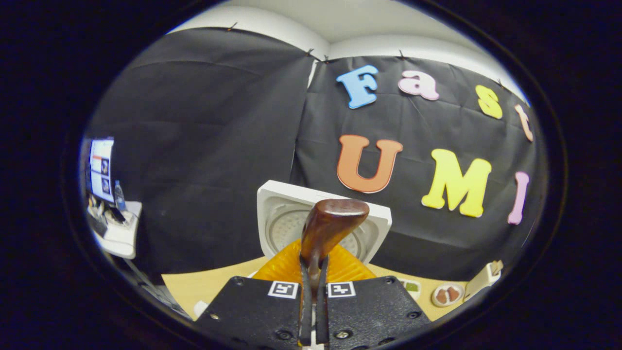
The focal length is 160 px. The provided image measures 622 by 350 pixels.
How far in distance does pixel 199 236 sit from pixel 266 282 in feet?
4.03

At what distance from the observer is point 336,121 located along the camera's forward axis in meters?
0.80

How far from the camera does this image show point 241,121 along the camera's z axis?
83.6 centimetres

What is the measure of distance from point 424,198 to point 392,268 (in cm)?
42.5

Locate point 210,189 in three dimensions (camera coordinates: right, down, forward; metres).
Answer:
(-0.663, 0.087, 0.853)

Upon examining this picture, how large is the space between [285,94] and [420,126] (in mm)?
784

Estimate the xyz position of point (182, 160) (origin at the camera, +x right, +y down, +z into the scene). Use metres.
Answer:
(-0.868, -0.136, 0.759)

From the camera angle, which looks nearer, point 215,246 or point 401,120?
point 401,120

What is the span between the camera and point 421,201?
0.59 meters

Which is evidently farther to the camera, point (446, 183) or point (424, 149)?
point (424, 149)

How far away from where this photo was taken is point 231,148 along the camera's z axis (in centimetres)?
84.3

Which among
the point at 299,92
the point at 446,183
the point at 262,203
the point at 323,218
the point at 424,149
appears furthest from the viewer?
the point at 299,92

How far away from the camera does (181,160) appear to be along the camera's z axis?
752 millimetres

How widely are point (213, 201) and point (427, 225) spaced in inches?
48.02

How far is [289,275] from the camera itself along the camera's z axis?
0.08 m

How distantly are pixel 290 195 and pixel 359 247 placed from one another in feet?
0.49

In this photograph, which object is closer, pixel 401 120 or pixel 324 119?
pixel 401 120

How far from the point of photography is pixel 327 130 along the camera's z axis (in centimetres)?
80.8

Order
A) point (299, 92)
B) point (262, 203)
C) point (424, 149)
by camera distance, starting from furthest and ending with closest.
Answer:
point (299, 92) > point (424, 149) > point (262, 203)

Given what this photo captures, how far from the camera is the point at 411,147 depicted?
63.3 cm

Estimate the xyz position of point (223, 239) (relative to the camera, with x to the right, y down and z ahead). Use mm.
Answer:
(-608, 477, 854)

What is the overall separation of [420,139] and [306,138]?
61.0 cm

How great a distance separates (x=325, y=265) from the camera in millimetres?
91
